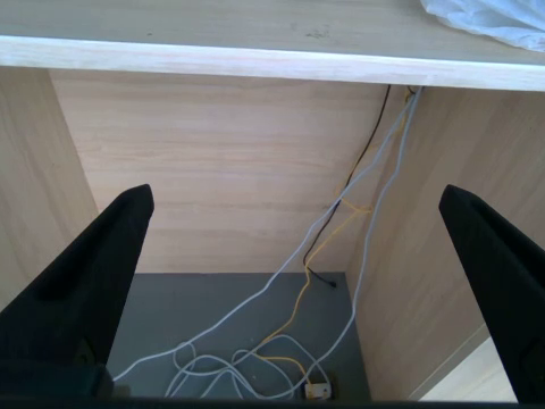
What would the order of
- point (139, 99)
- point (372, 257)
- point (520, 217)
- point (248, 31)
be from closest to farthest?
point (248, 31)
point (520, 217)
point (139, 99)
point (372, 257)

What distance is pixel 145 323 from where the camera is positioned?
1007 mm

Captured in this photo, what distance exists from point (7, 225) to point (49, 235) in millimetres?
117

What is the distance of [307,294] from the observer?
1093 mm

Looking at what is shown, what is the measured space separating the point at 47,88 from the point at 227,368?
0.748m

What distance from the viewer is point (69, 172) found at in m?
0.737

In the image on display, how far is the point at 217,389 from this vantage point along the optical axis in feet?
3.028

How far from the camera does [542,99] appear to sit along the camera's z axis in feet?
1.490

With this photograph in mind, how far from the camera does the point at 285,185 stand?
0.893 m

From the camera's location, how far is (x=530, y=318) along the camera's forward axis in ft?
0.283

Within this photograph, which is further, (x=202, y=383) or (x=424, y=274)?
(x=202, y=383)

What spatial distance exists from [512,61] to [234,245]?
0.855m

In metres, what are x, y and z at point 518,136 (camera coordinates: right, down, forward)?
(0.318, -0.087, 0.487)

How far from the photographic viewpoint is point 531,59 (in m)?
0.267

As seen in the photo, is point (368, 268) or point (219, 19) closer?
point (219, 19)

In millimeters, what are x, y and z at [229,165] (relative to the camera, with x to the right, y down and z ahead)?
(-96, -84, 837)

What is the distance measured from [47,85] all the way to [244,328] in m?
0.731

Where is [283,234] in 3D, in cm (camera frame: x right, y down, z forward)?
(2.7, 8.7, 102.1)

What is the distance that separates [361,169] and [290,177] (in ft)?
0.541

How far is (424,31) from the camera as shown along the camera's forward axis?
0.280 metres

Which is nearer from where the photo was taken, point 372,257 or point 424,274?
point 424,274

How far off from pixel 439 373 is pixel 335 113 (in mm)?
522

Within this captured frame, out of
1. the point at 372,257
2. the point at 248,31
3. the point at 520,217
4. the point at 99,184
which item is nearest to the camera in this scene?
the point at 248,31
